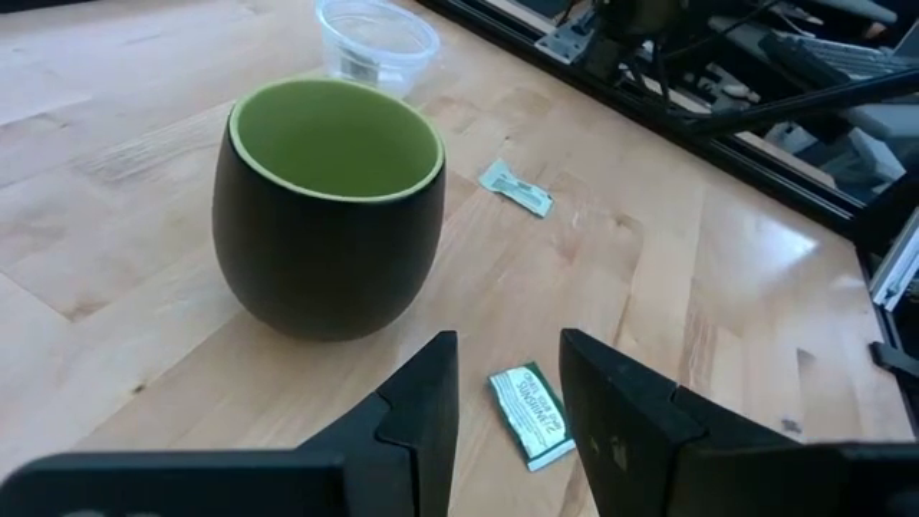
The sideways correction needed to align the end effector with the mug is 56 millimeters to the left.
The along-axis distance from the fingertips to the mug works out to 65 millimeters.
